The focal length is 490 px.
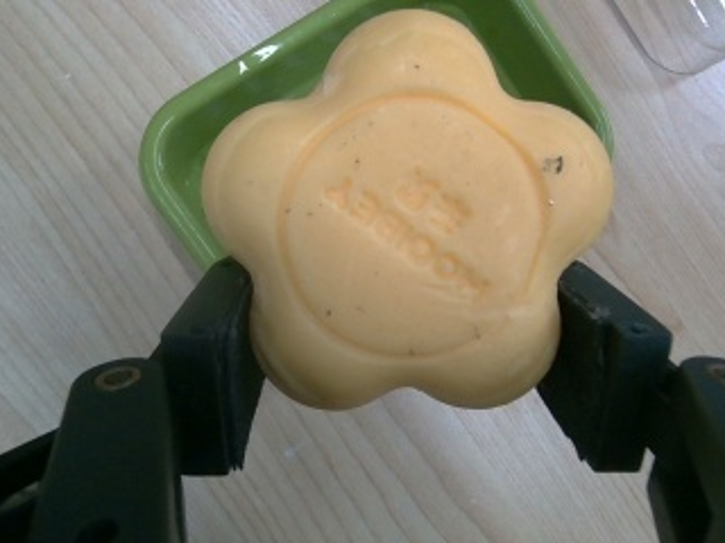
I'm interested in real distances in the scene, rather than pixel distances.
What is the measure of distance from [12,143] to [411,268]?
158 millimetres

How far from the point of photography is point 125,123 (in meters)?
0.165

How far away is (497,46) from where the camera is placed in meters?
0.152

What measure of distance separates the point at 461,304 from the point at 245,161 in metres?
0.036

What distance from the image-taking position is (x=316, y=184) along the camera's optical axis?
68 mm

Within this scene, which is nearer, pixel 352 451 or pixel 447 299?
pixel 447 299

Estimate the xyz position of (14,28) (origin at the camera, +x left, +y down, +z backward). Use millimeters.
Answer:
(115, -81, -163)

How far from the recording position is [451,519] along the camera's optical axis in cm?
17.6

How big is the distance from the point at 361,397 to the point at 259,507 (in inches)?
4.68

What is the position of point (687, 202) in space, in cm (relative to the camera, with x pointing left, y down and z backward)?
(-13.0, -2.8, -19.5)

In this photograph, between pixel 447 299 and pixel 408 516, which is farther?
pixel 408 516

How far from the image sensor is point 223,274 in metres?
0.083

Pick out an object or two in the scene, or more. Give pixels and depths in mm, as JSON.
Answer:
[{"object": "green dish", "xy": [193, 136], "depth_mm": 142}, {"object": "yellow-orange flower-shaped bar", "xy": [406, 209], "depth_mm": 68}]

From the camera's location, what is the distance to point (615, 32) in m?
0.195

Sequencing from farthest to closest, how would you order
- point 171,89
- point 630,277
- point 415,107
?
point 630,277, point 171,89, point 415,107

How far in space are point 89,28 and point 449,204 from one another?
16.0 cm

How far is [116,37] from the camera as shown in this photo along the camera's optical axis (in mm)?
166

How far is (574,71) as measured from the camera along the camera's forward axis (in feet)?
0.459
